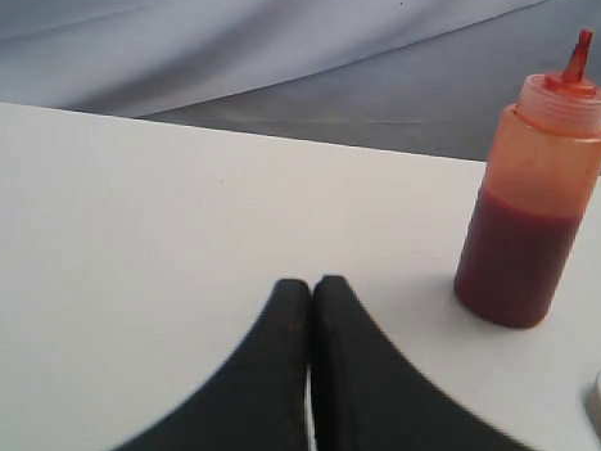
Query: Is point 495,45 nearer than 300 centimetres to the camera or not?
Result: Yes
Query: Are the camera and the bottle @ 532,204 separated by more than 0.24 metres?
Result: Yes
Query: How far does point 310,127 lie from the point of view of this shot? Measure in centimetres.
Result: 121 centimetres
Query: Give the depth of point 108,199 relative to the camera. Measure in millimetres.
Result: 541 millimetres
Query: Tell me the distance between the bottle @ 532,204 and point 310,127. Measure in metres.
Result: 0.84 metres
